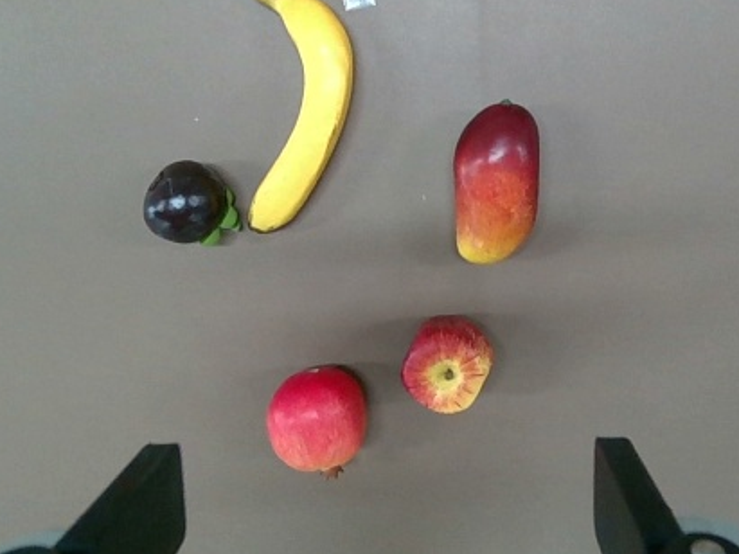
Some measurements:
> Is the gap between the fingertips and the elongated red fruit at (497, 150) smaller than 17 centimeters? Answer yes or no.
no
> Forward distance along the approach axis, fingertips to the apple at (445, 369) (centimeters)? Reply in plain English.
To be level with the apple at (445, 369), the gripper must still advance 34.8 centimeters.
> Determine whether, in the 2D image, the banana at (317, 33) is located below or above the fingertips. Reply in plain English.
The banana at (317, 33) appears above the fingertips in the 2D image.
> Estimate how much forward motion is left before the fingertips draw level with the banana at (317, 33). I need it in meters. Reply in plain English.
Moving straight along its axis, the tool tip reaches the level of the banana at (317, 33) after 0.362 meters.
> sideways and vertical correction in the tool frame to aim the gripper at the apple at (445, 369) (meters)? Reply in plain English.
To center the apple at (445, 369) on the tool axis, the gripper moves 0.016 meters to the right and 0.100 meters down.
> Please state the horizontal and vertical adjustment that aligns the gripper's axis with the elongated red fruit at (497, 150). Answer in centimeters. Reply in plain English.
The sideways and vertical offset from the gripper's axis to the elongated red fruit at (497, 150) is 5.2 centimeters to the right and 6.3 centimeters up.
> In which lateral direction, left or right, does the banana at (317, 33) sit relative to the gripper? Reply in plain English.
To grasp the banana at (317, 33), the jaws have to slide left.
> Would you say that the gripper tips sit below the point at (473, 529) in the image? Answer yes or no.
No.
